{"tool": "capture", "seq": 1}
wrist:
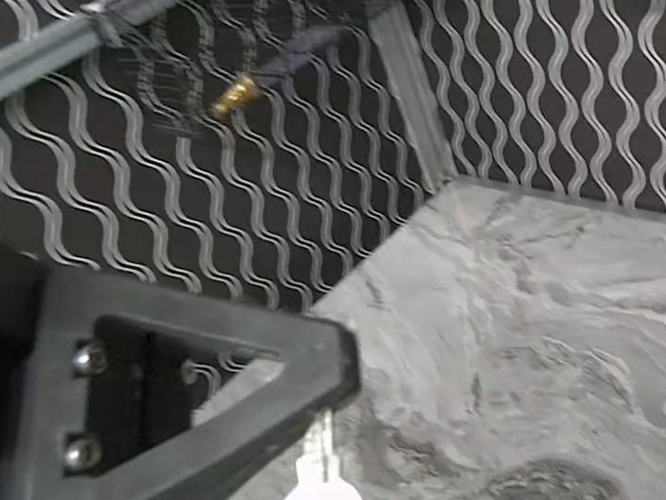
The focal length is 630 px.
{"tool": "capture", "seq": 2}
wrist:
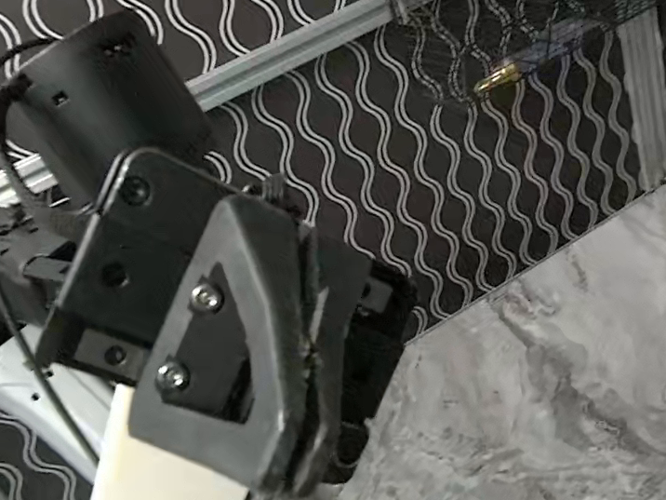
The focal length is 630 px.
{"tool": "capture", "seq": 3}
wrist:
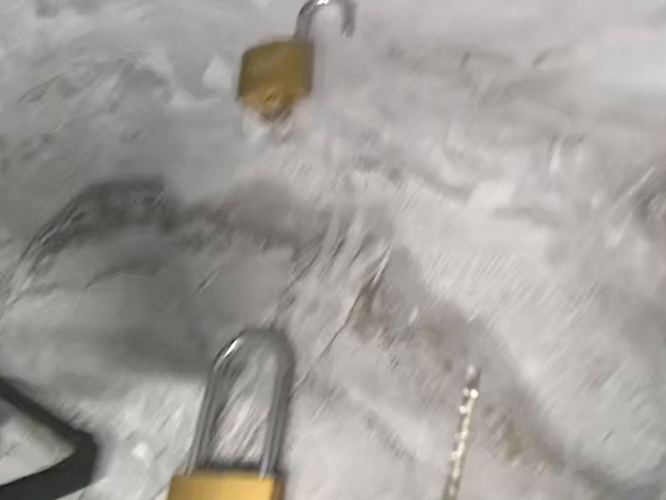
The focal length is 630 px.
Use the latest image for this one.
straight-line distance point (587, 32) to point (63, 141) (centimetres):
38
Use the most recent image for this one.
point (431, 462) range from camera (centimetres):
28
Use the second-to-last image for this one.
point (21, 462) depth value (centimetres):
79
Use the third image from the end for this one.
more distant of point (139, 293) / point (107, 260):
point (107, 260)
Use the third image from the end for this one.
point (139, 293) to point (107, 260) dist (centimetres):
61
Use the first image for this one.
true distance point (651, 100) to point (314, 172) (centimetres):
44
